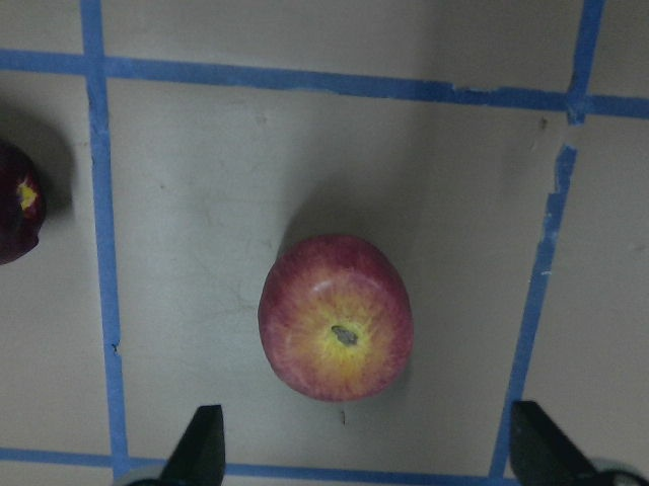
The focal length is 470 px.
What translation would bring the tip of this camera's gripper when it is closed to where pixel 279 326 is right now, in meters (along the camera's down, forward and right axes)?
(-0.022, 0.042, -0.033)

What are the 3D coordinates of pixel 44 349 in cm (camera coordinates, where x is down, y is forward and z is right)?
(6.1, 27.2, -16.4)

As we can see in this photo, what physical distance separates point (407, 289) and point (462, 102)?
10.2 cm

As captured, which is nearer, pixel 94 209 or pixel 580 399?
pixel 94 209

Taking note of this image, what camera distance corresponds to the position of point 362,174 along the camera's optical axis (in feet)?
0.792

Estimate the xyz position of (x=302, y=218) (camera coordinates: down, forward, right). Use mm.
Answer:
(-14, 249, -13)

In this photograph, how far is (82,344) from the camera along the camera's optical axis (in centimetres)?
27.1

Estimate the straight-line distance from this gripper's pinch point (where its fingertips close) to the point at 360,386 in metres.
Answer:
0.052

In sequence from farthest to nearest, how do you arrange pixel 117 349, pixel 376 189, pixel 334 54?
pixel 117 349 > pixel 376 189 > pixel 334 54

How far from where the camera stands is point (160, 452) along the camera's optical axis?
0.972 ft

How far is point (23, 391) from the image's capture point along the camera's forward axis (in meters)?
0.281

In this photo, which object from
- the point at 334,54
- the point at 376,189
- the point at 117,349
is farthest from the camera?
the point at 117,349

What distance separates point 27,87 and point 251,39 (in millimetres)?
112

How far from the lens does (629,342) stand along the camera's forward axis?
273mm

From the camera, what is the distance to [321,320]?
20.1 centimetres

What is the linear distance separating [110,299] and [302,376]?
127 millimetres

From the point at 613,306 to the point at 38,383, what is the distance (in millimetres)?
338

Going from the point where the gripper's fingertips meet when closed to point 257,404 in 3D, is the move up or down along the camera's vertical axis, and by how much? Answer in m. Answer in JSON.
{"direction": "down", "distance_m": 0.040}

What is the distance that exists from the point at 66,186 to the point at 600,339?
0.307 m

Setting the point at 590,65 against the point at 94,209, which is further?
the point at 94,209

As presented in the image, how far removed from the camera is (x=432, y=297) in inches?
10.38

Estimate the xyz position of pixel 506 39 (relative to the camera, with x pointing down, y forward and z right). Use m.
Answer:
(-0.097, 0.222, 0.085)

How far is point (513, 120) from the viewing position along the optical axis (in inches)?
9.18

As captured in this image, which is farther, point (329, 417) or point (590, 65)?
point (329, 417)

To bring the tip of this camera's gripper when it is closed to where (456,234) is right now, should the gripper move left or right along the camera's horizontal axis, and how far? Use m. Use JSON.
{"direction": "right", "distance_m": 0.057}

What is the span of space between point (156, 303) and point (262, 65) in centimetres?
14.1

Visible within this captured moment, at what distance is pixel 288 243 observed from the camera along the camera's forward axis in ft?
0.831
